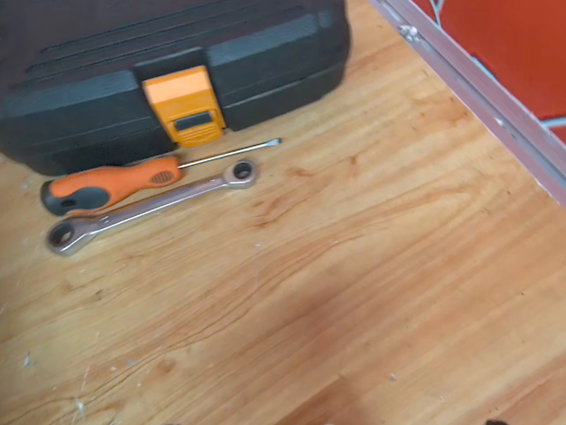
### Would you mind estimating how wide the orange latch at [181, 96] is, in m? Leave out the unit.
0.037

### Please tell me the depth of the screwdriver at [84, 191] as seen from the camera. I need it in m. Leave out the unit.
0.236

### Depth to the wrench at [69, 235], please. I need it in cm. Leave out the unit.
23.9

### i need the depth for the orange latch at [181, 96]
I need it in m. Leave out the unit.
0.230

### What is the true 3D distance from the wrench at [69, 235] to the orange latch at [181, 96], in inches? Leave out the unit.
4.3

